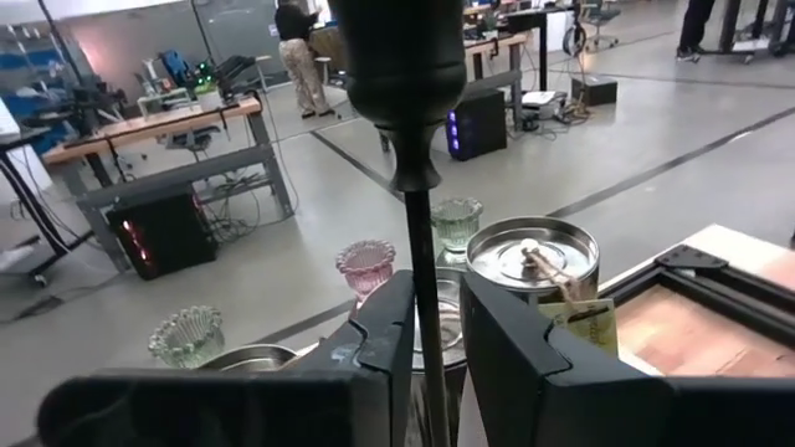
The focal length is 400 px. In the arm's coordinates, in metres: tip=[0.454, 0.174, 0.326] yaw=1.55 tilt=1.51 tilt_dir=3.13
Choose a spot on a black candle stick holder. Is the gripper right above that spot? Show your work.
Black candle stick holder: at (405, 87)
Where the gripper would land: (437, 296)
Error right in the image ≈ -0.005 m
Error up in the image ≈ -0.006 m (as if seen from straight overhead; perspective puts the point's pixel above the landing spot)
Image right, in the arm's axes = (cos(yaw), sin(yaw)) = (cos(1.55), sin(1.55)) = (0.021, 1.000)
Image up, in the arm's axes = (-sin(yaw), cos(yaw)) = (-1.000, 0.021)
Move = error right × image right + error up × image up = -0.005 × (0.021, 1.000) + (-0.006) × (-1.000, 0.021) = (0.006, -0.005) m
Target = tip + move = (0.454, 0.174) + (0.006, -0.005) = (0.460, 0.169) m
Length of the move = √(0.006² + (-0.005)²) = 0.008 m
Lined up (within 0.02 m)? 0.008 < 0.02, so yes
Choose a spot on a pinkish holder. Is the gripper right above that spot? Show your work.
Pinkish holder: at (367, 268)
Where the gripper would land: (437, 296)
Error right in the image ≈ -0.038 m
Error up in the image ≈ 0.132 m
Image right, in the arm's axes = (cos(yaw), sin(yaw)) = (cos(1.55), sin(1.55)) = (0.021, 1.000)
Image up, in the arm's axes = (-sin(yaw), cos(yaw)) = (-1.000, 0.021)
Move = error right × image right + error up × image up = -0.038 × (0.021, 1.000) + 0.132 × (-1.000, 0.021) = (-0.133, -0.035) m
Target = tip + move = (0.454, 0.174) + (-0.133, -0.035) = (0.321, 0.139) m
Length of the move = √((-0.133)² + (-0.035)²) = 0.138 m
Lined up (within 0.02 m)? 0.138 ≥ 0.02, so no
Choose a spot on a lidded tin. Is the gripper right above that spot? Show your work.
Lidded tin: at (536, 262)
Where the gripper would land: (437, 296)
Error right in the image ≈ 0.064 m
Error up in the image ≈ 0.114 m
Image right, in the arm's axes = (cos(yaw), sin(yaw)) = (cos(1.55), sin(1.55)) = (0.021, 1.000)
Image up, in the arm's axes = (-sin(yaw), cos(yaw)) = (-1.000, 0.021)
Move = error right × image right + error up × image up = 0.064 × (0.021, 1.000) + 0.114 × (-1.000, 0.021) = (-0.113, 0.066) m
Target = tip + move = (0.454, 0.174) + (-0.113, 0.066) = (0.341, 0.240) m
Length of the move = √((-0.113)² + 0.066²) = 0.131 m
Lined up (within 0.02 m)? 0.131 ≥ 0.02, so no
